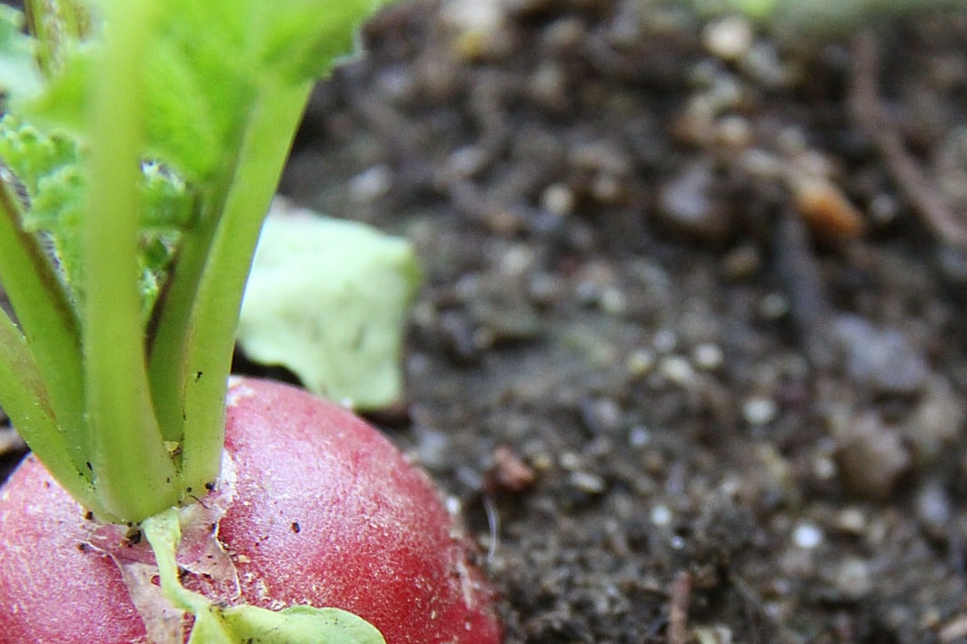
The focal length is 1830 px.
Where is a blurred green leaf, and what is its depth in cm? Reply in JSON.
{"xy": [331, 305], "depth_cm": 13.8}
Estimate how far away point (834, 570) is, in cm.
14.4
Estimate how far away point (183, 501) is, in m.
0.108
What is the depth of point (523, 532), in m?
0.137
